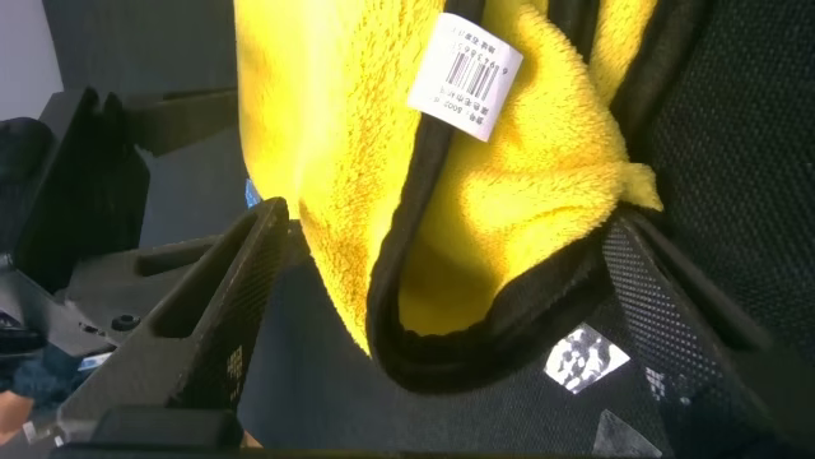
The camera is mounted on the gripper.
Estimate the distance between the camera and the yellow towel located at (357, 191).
4.3 inches
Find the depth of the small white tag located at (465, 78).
3.8 inches
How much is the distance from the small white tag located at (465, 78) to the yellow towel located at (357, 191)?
1.5 inches
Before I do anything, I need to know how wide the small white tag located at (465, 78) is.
0.8 inches
